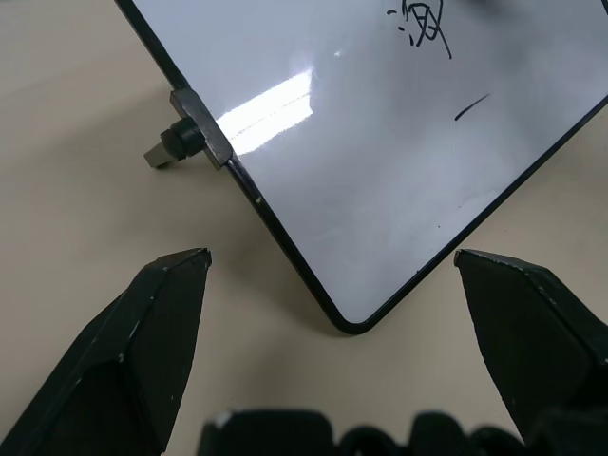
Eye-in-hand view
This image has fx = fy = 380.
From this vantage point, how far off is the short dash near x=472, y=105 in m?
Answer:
about 0.180 m
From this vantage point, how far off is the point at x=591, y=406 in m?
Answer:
about 0.060 m
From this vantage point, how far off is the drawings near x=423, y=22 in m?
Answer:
about 0.169 m
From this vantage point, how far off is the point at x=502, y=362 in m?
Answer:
about 0.082 m
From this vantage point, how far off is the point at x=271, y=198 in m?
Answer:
about 0.136 m
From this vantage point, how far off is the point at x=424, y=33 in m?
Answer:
about 0.169 m
